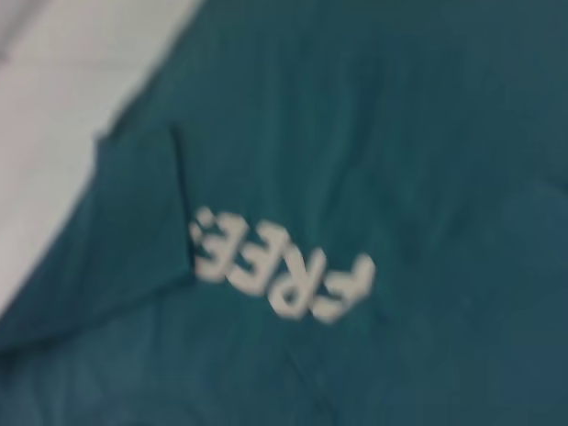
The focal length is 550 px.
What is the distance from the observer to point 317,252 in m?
0.389

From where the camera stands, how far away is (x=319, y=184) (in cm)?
42.0

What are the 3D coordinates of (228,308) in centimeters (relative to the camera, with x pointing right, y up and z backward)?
(-3.9, -6.8, -39.9)

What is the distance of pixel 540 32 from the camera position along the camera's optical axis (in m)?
0.408

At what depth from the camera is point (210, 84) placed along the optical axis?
1.809 ft

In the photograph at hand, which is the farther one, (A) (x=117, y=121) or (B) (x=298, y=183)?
(A) (x=117, y=121)

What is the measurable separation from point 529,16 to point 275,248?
0.258m

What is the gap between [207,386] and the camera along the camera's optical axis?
373 mm

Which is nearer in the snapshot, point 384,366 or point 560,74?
point 384,366

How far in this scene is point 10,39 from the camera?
2.729ft

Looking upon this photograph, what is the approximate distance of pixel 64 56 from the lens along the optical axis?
0.721m

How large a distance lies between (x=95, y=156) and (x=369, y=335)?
35.9 centimetres

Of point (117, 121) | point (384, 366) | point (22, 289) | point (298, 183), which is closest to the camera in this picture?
point (384, 366)

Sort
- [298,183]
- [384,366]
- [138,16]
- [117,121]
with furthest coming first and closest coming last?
[138,16] → [117,121] → [298,183] → [384,366]

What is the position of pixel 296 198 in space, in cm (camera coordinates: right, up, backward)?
(1.0, 1.1, -42.3)

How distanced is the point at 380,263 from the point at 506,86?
158 mm

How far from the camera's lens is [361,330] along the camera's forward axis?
0.344 m

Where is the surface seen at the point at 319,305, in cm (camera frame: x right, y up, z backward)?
(2.4, -6.1, -36.7)

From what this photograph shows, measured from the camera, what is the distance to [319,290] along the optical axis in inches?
14.68

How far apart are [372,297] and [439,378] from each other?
65 mm

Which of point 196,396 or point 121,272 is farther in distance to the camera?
point 121,272

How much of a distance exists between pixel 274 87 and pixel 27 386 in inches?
12.70

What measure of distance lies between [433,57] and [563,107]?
113mm
